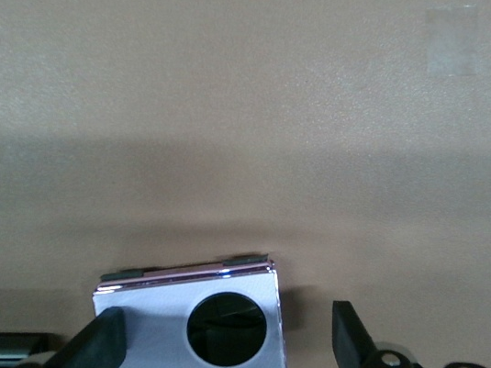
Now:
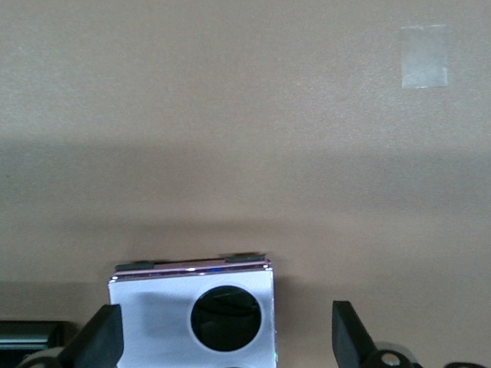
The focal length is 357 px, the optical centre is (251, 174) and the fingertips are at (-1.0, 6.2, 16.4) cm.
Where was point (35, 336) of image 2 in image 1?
[14, 351]
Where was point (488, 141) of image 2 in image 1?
out of view
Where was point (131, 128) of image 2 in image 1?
[125, 117]
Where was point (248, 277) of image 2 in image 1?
[249, 281]
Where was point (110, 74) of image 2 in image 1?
[102, 58]
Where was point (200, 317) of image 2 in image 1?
[197, 329]
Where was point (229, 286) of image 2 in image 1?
[229, 293]
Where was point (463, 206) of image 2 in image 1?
out of view
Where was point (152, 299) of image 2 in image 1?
[143, 311]
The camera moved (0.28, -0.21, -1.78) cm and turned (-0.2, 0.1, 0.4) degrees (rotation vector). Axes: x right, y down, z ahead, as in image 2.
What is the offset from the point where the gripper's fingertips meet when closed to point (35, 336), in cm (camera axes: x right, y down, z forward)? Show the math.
Match in image 1: (14, 351)
Lens distortion: small
Without the rotation = (14, 351) rotated by (0.2, -0.1, -0.4) degrees = (15, 351)
Disparity in x = 15 - 35 = -20 px
Pixels from centre = 15 - 251 = -236 px
Depth = (focal length × move right - pixels from centre × move ahead) / disparity = (357 × 0.28 - (-236) × (-1.78)) / (-20) = (99.96 - 420.08) / (-20) = -320.12 / (-20) = 16.0 cm
Right of the camera = (x - centre x) × depth / focal length = (35 - 251) × 16.0 / 357 = -9.7 cm
Down from the camera = (y - centre y) × depth / focal length = (336 - 174) × 16.0 / 357 = 7.3 cm
Offset = (right, down, depth) - fingertips = (-9.7, 7.3, 16.0) - (-1.0, 6.2, 16.4) = (-8.7, 1.1, -0.4) cm
Between the fingers? no
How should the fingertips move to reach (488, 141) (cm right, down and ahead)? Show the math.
Match in image 1: out of view, so can't triangulate
Estimated depth ≈ 18.0 cm
Right of the camera ≈ 12.1 cm
Down from the camera ≈ -1.7 cm
Offset = (right, down, depth) - fingertips = (12.1, -1.7, 18.0) - (-1.0, 6.2, 16.4) = (13.1, -7.9, 1.6) cm
Between the fingers? no
